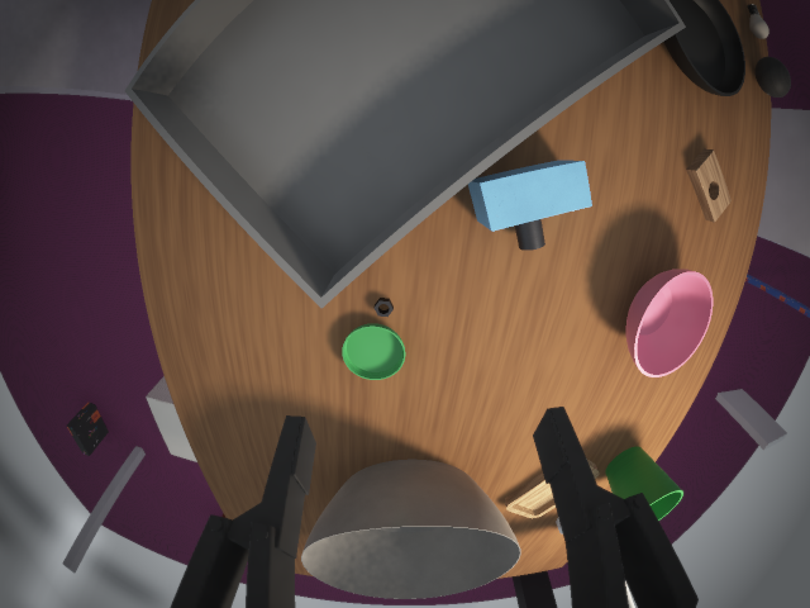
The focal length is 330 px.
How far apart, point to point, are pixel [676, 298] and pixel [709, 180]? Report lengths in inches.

4.8

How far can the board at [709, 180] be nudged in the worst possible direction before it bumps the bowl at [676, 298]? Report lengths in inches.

2.5

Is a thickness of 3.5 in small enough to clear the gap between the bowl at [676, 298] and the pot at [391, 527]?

yes

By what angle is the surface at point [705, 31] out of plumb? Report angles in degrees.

90

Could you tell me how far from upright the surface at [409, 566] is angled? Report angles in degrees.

18

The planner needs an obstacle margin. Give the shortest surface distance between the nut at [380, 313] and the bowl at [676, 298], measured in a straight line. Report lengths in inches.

7.9

